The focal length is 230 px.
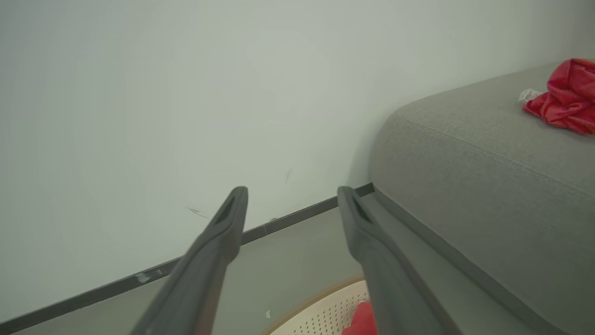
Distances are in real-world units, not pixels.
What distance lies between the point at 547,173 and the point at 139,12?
69.7 centimetres

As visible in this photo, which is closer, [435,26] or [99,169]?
[99,169]

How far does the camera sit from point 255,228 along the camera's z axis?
0.692 metres

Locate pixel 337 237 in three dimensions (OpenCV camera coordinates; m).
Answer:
(0.121, 0.223, 0.661)

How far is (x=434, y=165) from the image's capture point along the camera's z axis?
0.483 meters

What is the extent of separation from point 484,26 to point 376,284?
0.923 meters

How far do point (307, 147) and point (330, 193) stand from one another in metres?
0.210

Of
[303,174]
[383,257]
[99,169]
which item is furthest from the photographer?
[303,174]

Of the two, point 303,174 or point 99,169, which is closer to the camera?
point 99,169

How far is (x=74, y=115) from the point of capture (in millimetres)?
387

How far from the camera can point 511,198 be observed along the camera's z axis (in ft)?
1.184

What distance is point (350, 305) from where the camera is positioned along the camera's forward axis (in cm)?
42.3

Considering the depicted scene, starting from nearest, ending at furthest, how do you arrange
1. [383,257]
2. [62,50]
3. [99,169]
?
[383,257] → [62,50] → [99,169]

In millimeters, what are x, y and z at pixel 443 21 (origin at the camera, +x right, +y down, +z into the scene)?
(403, -381, 601)

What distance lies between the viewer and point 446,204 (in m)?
0.471

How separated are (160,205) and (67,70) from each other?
1.033 ft

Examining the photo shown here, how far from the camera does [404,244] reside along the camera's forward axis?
0.623 meters

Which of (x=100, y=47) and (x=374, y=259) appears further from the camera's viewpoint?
(x=100, y=47)

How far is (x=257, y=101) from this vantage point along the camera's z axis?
0.511 meters

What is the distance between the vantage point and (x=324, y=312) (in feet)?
1.313

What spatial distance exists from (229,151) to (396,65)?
1.627 ft

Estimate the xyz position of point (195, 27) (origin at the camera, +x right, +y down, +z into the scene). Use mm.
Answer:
(-181, -240, 402)

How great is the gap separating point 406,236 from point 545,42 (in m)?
0.978
